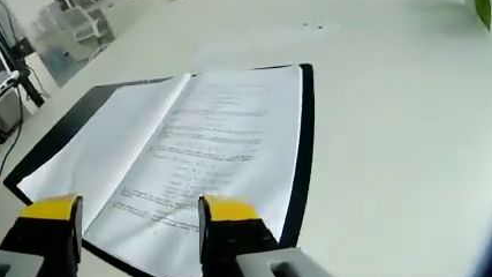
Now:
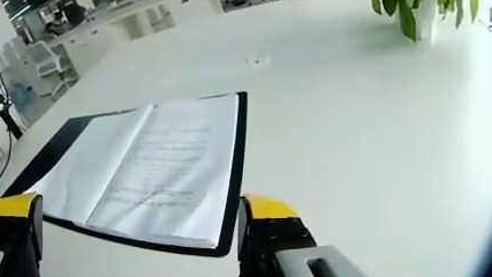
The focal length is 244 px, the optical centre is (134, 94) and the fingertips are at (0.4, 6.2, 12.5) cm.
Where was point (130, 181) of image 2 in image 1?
[150, 183]
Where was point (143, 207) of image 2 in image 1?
[161, 226]
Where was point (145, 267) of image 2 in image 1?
out of view
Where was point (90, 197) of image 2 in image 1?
[95, 198]
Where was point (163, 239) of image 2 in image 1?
out of view
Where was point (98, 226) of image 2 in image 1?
[98, 242]
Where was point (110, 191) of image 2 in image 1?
[121, 193]
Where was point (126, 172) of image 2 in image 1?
[146, 168]
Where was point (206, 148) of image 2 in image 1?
[261, 140]
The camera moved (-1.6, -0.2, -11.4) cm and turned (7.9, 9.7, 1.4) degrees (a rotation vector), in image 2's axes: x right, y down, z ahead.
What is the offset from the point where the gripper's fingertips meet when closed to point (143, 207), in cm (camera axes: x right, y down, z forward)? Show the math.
Match in image 1: (161, 226)
Lens distortion: noticeable, but triangulation still works here
Corrected for the turn = (161, 226) rotated by (-7.9, -9.7, -1.4) degrees = (124, 272)
Parallax in y = 272 - 207 = 65 px
Pixels from centre = 272 - 94 = 178 px
Depth = (focal length · move down - pixels from centre · move ahead) / parallax = (244 · (-0.2) - 178 · (-11.4)) / 65 = (-48.8 - (-2029.2)) / 65 = 1980.4 / 65 = 30.5 cm
Right of the camera ≈ 1.2 cm
Down from the camera ≈ 15.3 cm
From the fingertips = (right, down, depth) - fingertips = (1.2, 15.3, 30.5) - (0.4, 6.2, 12.5) = (0.8, 9.1, 18.0) cm
Is that point where the fingertips would close? no
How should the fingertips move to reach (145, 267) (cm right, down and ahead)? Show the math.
Match in image 1: out of view, so can't triangulate
Estimated depth ≈ 22.5 cm
Right of the camera ≈ 1.2 cm
Down from the camera ≈ 19.5 cm
From the fingertips = (right, down, depth) - fingertips = (1.2, 19.5, 22.5) - (0.4, 6.2, 12.5) = (0.8, 13.3, 10.0) cm
Is that point where the fingertips would close? no
